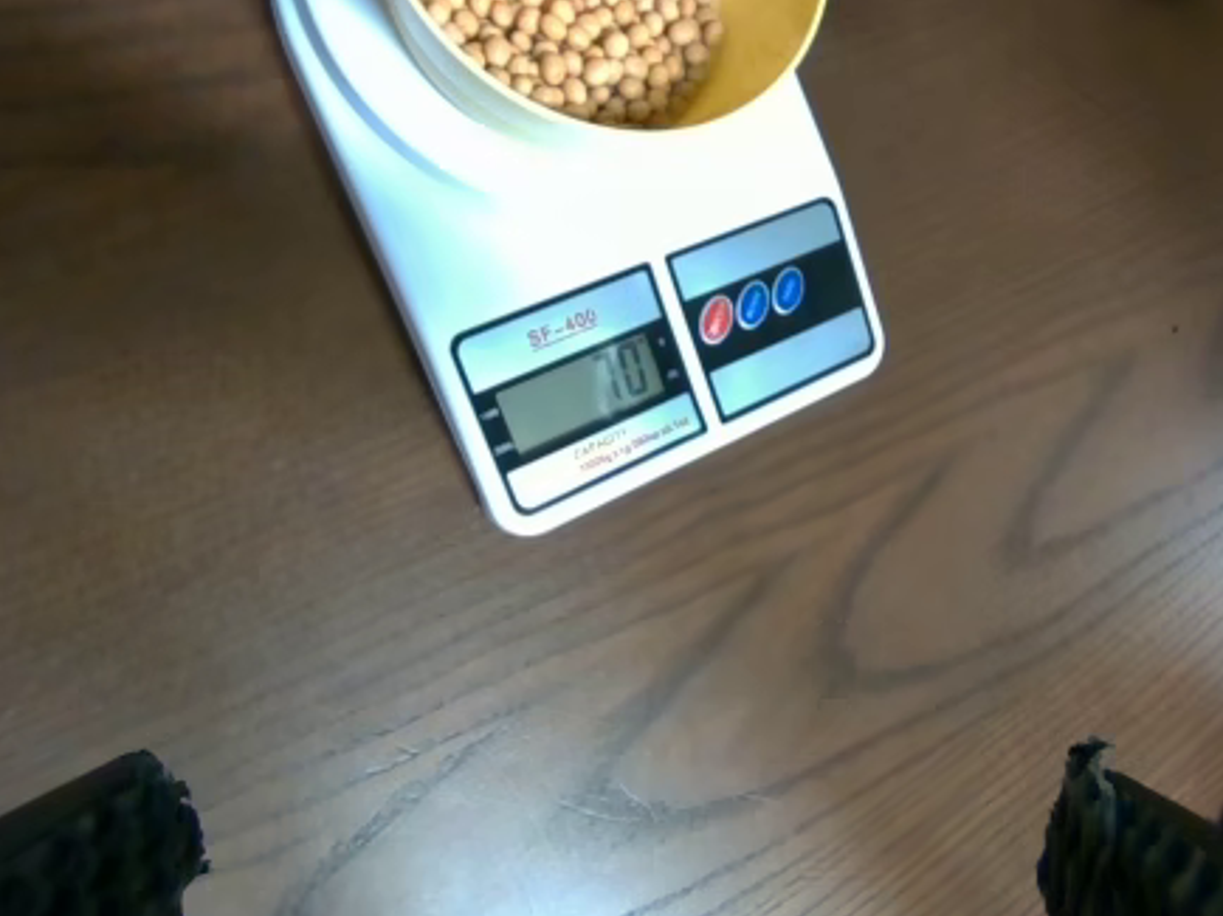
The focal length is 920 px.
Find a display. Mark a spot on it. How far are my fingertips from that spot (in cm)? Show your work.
Where the fingertips would meet: pixel (620, 821), depth ≈ 9.5 cm
Display: pixel (567, 398), depth ≈ 27.0 cm
Ahead = object depth - fingertip depth = 27.0 - 9.5 = 17.5 cm
Right of the fingertips ≈ -1.7 cm
Down from the fingertips ≈ -6.3 cm
Total distance = √(ahead² + right² + down²) = √(17.5² + (-1.7)² + (-6.3)²) = 18.7 cm
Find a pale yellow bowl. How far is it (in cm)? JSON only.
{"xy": [455, 74], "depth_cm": 21.7}
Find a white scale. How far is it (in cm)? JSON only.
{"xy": [629, 283], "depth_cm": 27.6}
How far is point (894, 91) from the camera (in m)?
0.345
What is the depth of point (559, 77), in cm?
24.6
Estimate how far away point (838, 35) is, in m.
0.336
